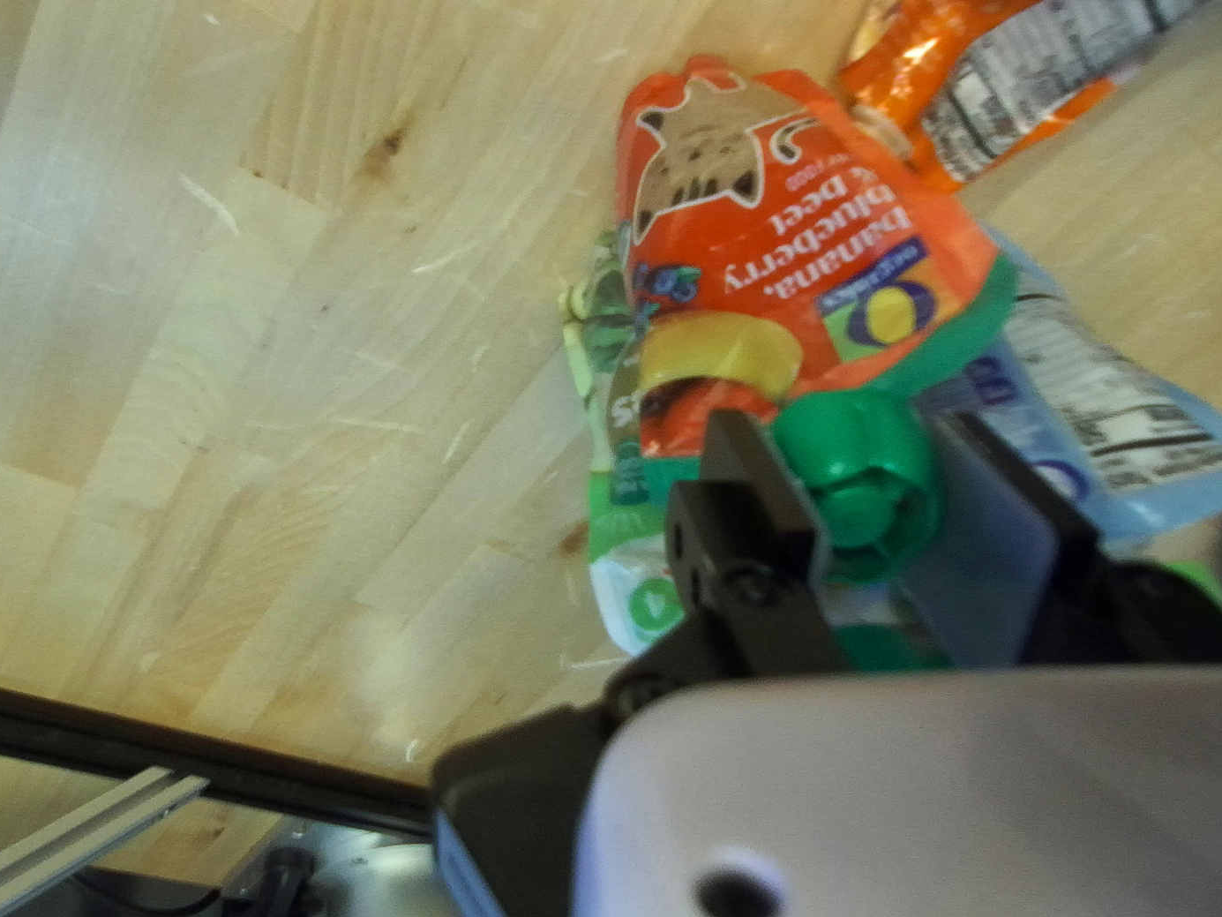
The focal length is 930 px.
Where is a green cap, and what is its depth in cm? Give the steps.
Pixel: (867, 481)
Edge pixels: (833, 392), (901, 564)
Apparent size = √((901 - 833)² + (564 - 392)²) = 185 px
Actual size ≈ 3.0 cm
Depth = focal length · actual size / apparent size = 930 · 3.0 / 185 = 15.1 cm
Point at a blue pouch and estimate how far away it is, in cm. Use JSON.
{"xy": [1123, 416], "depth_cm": 20.3}
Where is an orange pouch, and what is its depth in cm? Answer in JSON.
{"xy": [1017, 88], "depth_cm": 25.0}
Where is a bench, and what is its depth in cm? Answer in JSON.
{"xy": [89, 353], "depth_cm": 29.1}
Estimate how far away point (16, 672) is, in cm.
39.9
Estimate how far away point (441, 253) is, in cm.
27.7
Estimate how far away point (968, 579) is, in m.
0.142
